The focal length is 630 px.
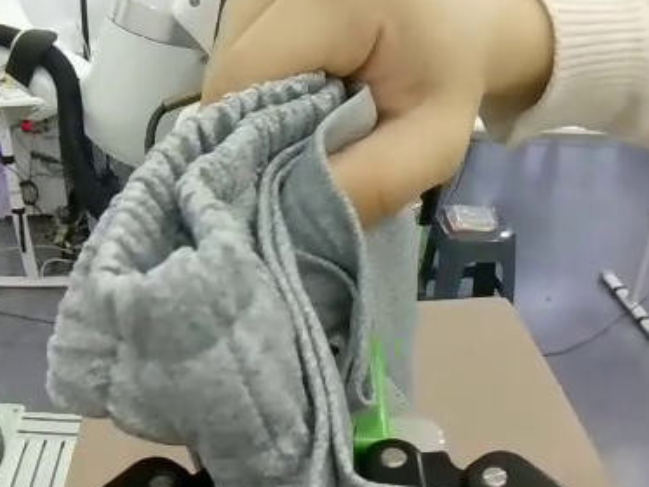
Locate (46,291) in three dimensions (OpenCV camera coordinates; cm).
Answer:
(-114.8, 20.6, 244.3)

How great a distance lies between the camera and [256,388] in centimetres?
9.0

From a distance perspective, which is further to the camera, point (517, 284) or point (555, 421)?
point (517, 284)

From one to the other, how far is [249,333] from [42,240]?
2892 mm

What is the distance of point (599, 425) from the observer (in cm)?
184.3

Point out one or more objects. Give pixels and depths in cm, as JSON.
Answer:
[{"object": "pants", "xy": [235, 346], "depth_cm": 8.9}]

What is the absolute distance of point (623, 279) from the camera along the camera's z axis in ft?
8.536

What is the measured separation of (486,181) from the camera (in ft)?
11.734

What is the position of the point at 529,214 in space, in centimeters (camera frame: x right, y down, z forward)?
(107.3, -14.4, 319.4)

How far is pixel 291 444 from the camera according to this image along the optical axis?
0.092 meters

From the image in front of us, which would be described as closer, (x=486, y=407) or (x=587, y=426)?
(x=486, y=407)

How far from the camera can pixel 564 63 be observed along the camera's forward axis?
20.7 centimetres

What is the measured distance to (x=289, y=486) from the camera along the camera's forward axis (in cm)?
9.3

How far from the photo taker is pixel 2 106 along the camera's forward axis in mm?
2061

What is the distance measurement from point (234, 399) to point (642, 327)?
254.1 centimetres

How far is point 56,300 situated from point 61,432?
1678 mm

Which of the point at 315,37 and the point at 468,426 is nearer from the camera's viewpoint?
the point at 315,37

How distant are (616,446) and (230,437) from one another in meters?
2.000
